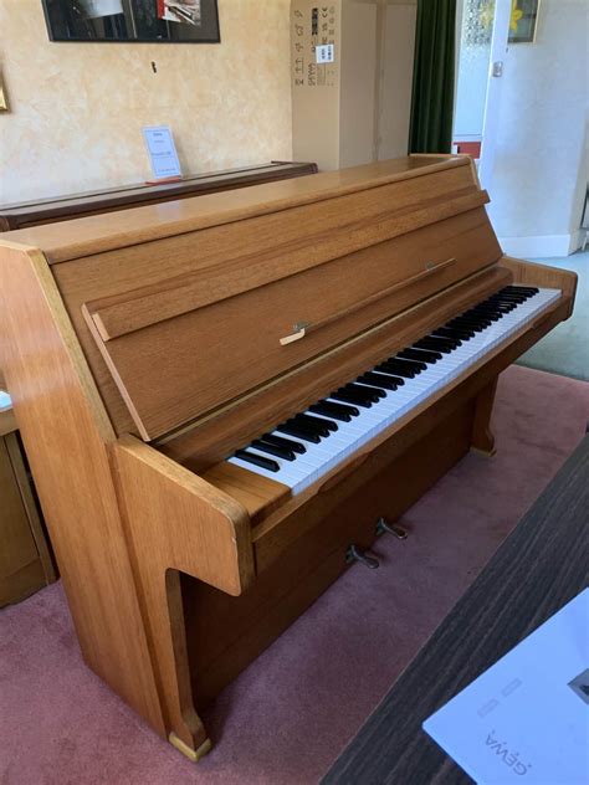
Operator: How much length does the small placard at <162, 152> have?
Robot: 0.20 m, roughly.
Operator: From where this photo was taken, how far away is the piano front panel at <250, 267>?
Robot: The depth is 1.94 m.
